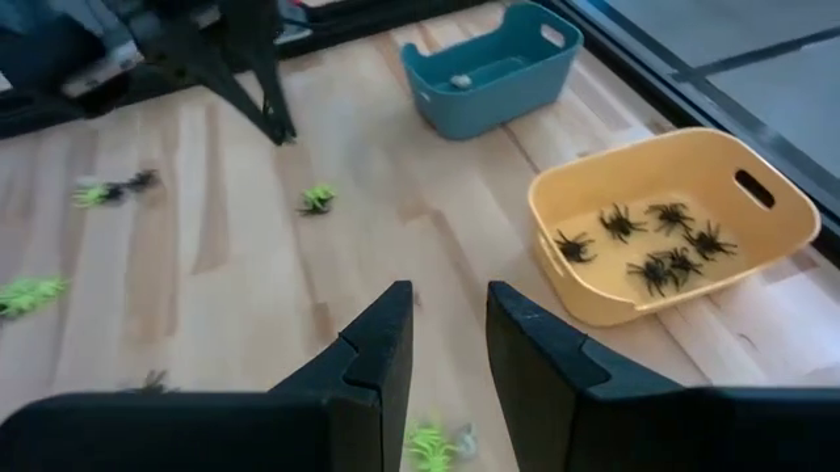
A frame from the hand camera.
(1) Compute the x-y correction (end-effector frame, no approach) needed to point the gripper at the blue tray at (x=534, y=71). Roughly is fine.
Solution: right 89 millimeters; up 56 millimeters
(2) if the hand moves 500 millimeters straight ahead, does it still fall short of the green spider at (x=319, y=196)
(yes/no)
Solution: no
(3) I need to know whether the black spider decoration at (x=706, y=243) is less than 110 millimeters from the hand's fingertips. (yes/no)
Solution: no
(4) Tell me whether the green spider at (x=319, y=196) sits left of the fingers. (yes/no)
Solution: yes
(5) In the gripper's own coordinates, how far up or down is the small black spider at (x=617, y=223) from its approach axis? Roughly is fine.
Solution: down 50 millimeters
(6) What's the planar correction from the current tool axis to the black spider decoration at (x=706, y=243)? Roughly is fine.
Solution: right 195 millimeters; down 58 millimeters
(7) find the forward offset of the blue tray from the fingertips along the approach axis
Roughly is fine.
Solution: 291 millimeters
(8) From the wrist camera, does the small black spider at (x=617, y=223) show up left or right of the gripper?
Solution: right
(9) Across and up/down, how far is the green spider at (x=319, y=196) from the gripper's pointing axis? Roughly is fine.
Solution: left 95 millimeters; down 45 millimeters
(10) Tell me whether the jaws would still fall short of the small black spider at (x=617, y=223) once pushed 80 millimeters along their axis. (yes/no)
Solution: yes
